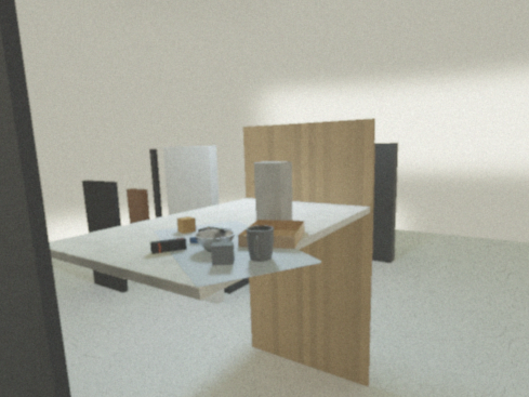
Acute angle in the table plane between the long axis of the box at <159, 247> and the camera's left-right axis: 24°
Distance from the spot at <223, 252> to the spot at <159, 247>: 22.9cm
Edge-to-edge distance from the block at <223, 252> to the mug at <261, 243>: 3.4cm
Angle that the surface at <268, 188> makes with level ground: 90°
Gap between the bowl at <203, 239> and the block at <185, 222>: 19.6cm
